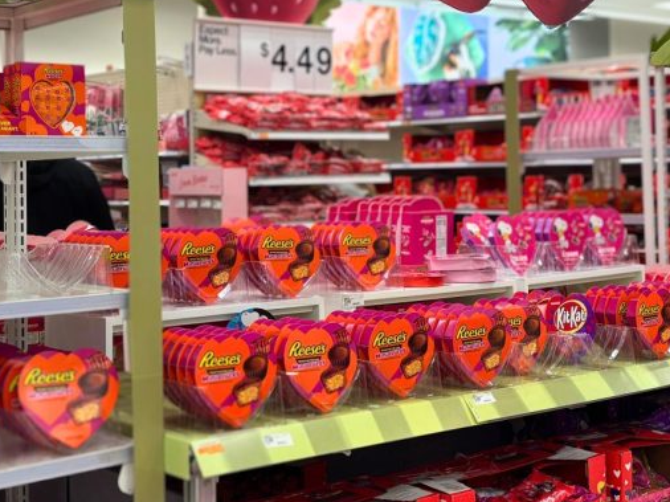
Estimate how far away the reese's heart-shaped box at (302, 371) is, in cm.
286.1
